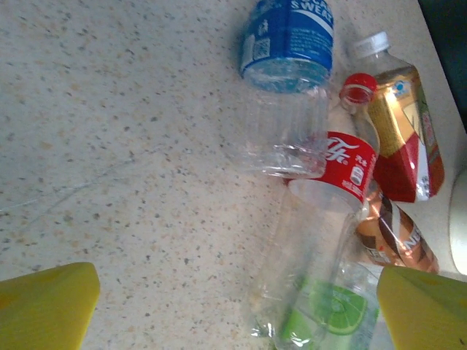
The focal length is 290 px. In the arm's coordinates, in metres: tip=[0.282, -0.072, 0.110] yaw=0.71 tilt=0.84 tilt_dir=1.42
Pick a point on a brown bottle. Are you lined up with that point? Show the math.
Brown bottle: at (388, 232)
Spot straight below the gripper: (131, 235)
Gap right in the image: about 0.240 m
Gap up in the image: about -0.017 m
Image right, in the arm's axes = (cos(yaw), sin(yaw)) = (cos(0.71), sin(0.71)) = (0.758, 0.652)
Image up, in the arm's axes = (-sin(yaw), cos(yaw)) = (-0.652, 0.758)
Move = gap right * image right + gap up * image up = 0.240 * (0.758, 0.652) + (-0.017) * (-0.652, 0.758) = (0.193, 0.144) m
New position = tip + move = (0.282, -0.072) + (0.193, 0.144) = (0.475, 0.072) m
Distance to move = sqrt(0.193^2 + 0.144^2) = 0.241 m
Lined up (within 0.02 m)? 0.241 >= 0.02, so no
